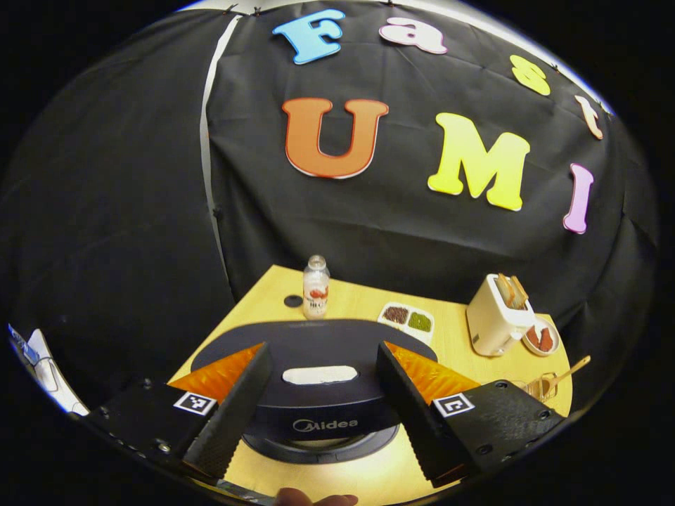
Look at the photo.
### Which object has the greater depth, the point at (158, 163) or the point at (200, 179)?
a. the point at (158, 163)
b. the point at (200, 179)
b

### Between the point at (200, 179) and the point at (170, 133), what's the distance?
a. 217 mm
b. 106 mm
a

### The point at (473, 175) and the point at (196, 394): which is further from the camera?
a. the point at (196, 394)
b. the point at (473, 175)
b

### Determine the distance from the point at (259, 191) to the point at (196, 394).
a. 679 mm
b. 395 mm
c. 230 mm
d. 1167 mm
a

